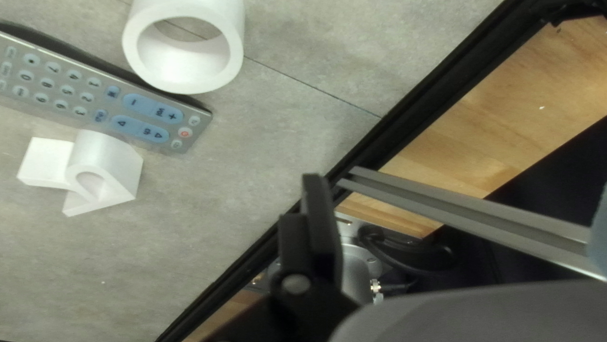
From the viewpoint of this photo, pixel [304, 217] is 141 mm away.
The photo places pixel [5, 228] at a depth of 465 mm.
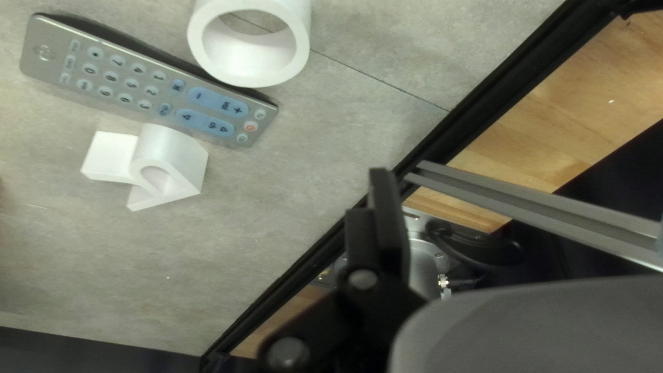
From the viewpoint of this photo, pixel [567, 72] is 338 mm away.
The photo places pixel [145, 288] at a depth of 602 mm.
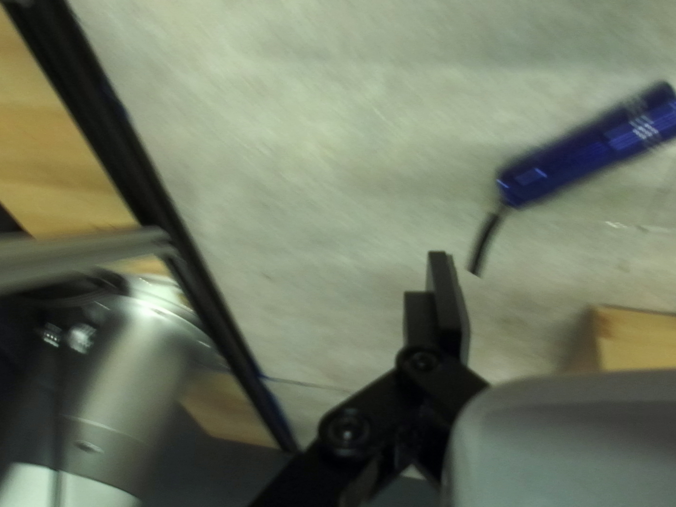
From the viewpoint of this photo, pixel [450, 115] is 254 mm away.
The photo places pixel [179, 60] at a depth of 270 mm.
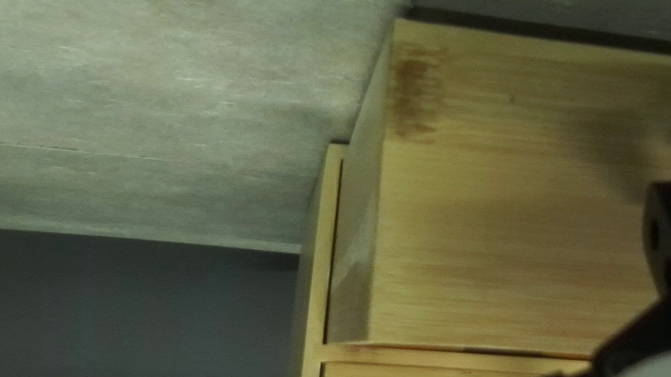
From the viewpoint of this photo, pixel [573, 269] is 166 mm away.
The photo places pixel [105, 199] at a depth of 510 mm.
